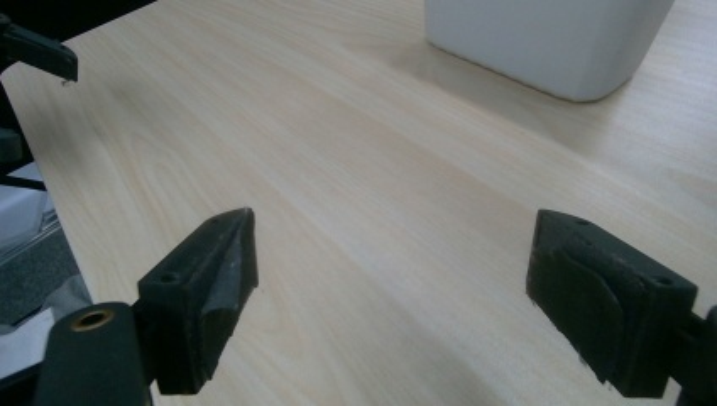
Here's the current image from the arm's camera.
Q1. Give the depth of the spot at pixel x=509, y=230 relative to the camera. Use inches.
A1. It's 7.1 in away.

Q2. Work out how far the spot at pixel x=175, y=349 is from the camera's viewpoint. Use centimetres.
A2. 6.5 cm.

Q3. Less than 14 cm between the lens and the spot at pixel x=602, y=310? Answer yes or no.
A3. Yes.

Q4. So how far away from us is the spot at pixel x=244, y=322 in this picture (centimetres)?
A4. Estimated at 17.1 cm.

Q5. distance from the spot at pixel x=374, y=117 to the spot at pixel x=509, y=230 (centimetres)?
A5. They're about 11.7 cm apart.

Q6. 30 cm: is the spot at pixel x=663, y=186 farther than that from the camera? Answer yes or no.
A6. No.

